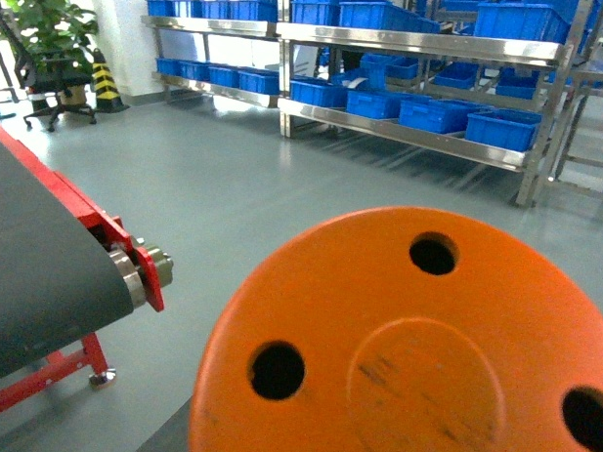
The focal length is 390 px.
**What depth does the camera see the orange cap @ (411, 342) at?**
77 millimetres

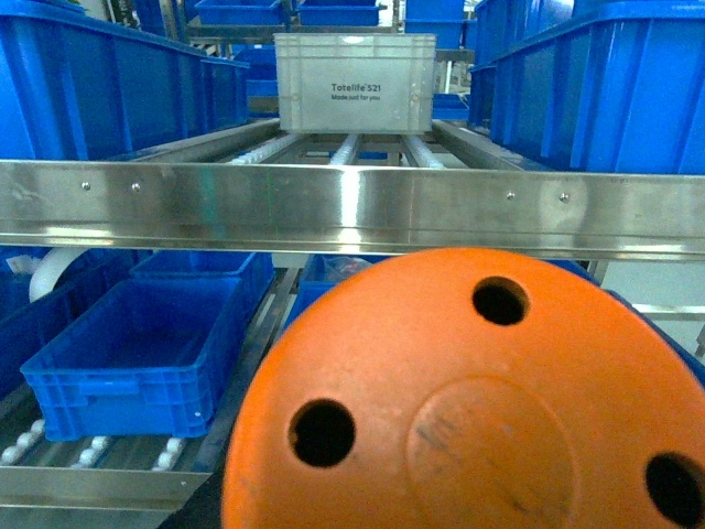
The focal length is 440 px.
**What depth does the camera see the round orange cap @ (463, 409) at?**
69 millimetres

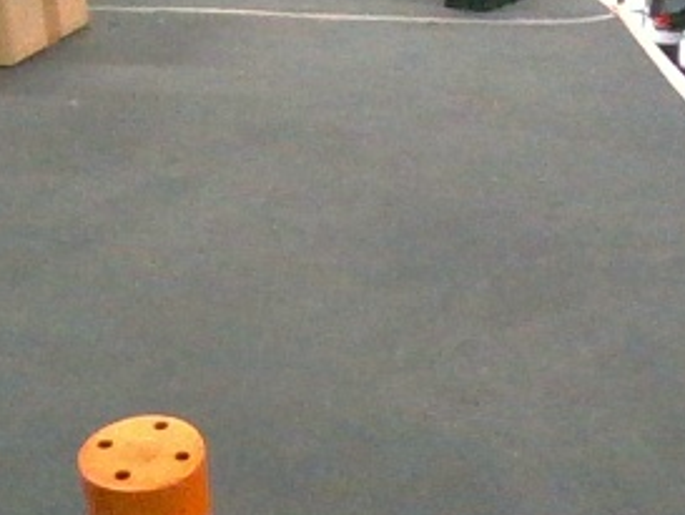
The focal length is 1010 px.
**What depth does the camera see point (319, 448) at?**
500 millimetres

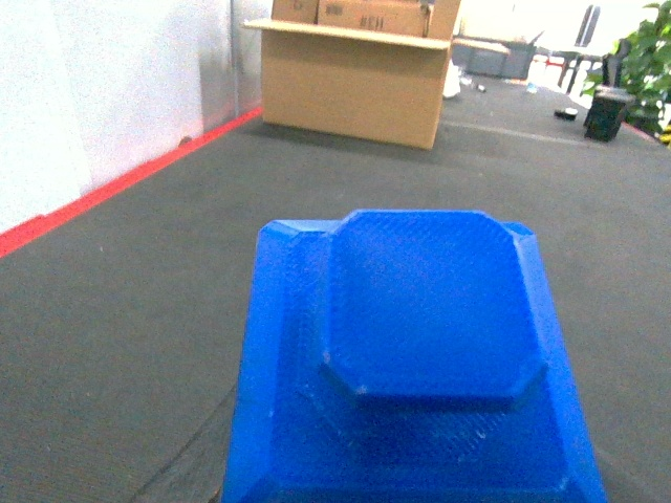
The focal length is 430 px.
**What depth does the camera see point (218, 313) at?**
460 millimetres

